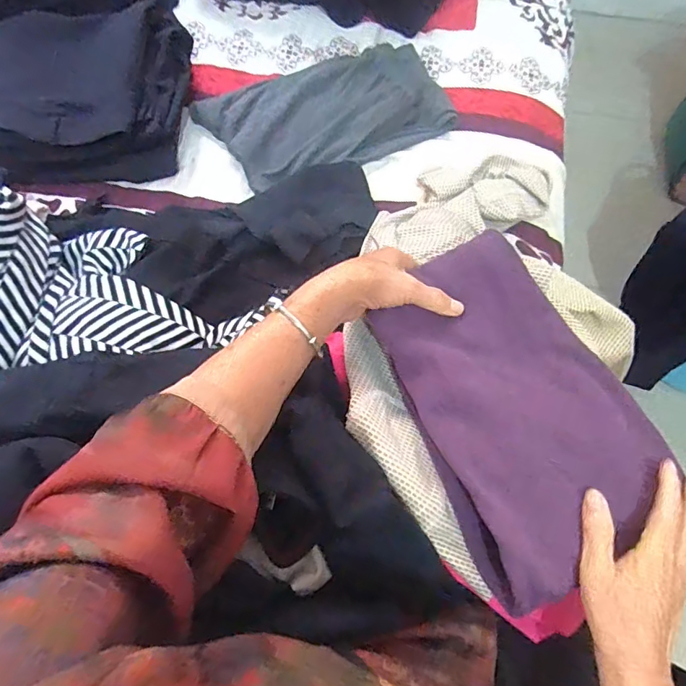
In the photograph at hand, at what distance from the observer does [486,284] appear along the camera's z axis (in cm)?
45.2

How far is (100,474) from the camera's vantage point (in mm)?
268

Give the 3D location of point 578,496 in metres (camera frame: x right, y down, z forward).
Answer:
(0.196, 0.128, 0.394)

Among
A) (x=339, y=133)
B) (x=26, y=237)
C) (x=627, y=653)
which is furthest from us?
(x=339, y=133)

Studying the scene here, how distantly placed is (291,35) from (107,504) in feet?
2.707

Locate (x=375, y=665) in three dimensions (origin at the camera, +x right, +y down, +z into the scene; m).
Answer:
(0.024, 0.234, 0.343)

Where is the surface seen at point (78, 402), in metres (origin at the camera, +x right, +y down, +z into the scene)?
(-0.214, 0.048, 0.382)

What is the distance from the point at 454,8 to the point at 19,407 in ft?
2.954

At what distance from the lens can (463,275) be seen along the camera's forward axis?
0.456 metres

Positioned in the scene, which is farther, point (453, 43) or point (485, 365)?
point (453, 43)

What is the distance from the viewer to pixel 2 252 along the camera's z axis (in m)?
0.480

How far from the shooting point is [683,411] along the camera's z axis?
108.1 cm

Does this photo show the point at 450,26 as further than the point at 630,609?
Yes

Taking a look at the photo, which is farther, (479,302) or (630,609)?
(479,302)

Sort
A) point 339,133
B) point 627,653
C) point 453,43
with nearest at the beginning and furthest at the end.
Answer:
point 627,653
point 339,133
point 453,43

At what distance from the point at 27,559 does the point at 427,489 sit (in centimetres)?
29.2

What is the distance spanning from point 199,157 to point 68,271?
0.275 metres

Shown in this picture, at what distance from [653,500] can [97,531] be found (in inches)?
16.06

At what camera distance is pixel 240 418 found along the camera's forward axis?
32.0 centimetres

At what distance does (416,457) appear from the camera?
0.421 m

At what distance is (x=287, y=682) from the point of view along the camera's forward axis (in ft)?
0.816

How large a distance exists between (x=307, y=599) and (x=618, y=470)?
0.932ft

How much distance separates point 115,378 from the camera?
39.4 centimetres
